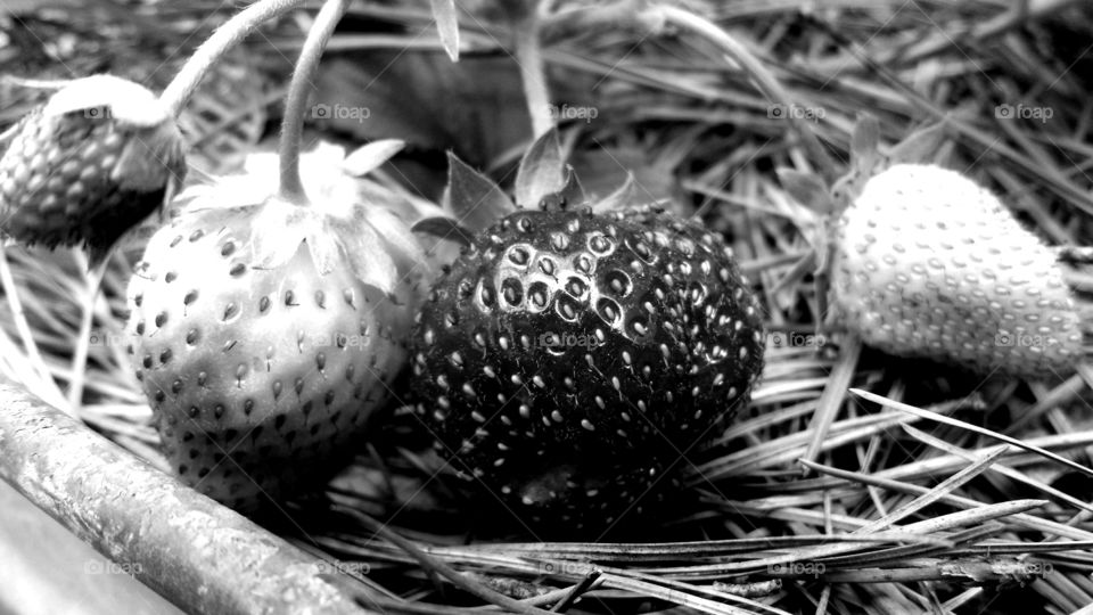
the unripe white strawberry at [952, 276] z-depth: 11.7 centimetres.
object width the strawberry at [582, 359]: 2.6 centimetres.
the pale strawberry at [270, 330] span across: 2.1 centimetres.
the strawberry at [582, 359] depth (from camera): 10.5 centimetres.
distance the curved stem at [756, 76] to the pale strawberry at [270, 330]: 5.3 centimetres.
